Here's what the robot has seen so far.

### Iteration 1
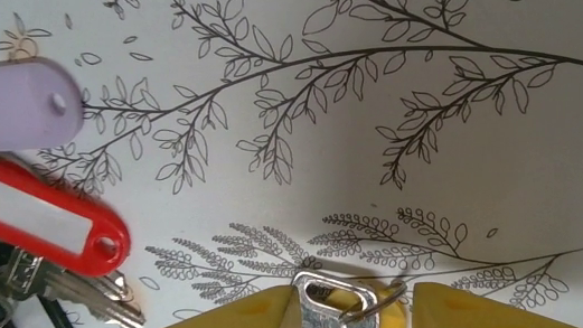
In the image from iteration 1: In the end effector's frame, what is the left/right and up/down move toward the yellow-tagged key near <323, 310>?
8 mm left and 18 mm down.

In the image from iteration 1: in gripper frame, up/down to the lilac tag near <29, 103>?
31 mm up.


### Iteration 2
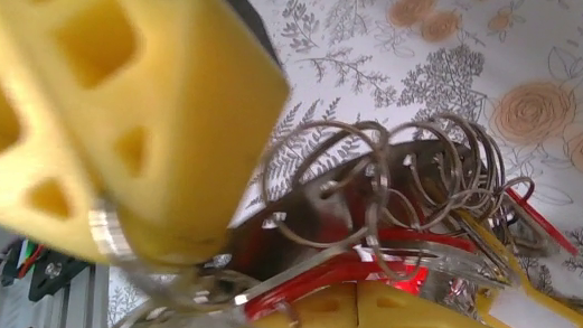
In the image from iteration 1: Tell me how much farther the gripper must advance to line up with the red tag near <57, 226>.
31 mm.

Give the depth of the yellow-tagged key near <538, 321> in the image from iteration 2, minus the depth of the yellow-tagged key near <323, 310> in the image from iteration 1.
53 mm.

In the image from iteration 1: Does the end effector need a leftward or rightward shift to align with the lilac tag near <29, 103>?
Left.

